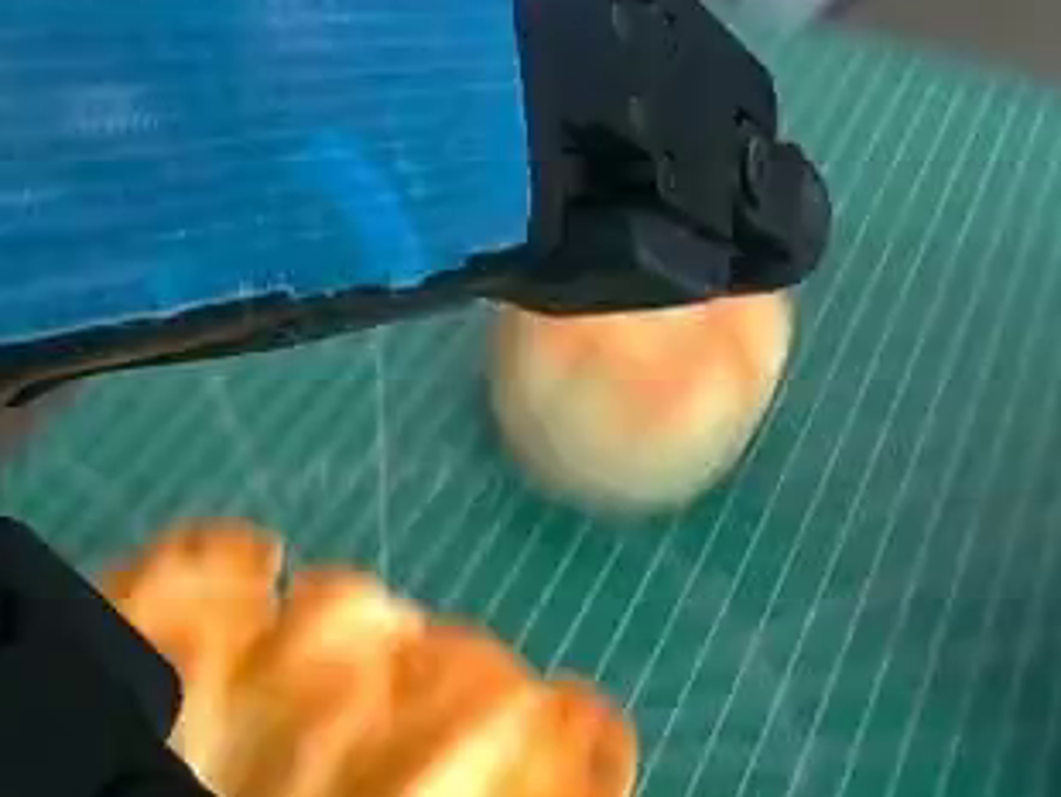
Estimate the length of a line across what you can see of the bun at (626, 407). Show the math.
True span ≈ 6.5 cm
Edge pixels: (499, 414), (772, 400)
Apparent span = √((772 − 499)² + (414 − 400)²) = 273 px
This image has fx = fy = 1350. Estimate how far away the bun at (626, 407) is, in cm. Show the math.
Distance = focal length × true span / apparent span = 1350 × 6.5 / 273 = 32.1 cm
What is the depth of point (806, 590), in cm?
31.8
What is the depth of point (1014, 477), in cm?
34.8
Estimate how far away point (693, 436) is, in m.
0.306
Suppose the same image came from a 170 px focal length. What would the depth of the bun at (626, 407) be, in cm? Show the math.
Distance = focal length × true span / apparent span = 170 × 6.5 / 273 = 4.0 cm
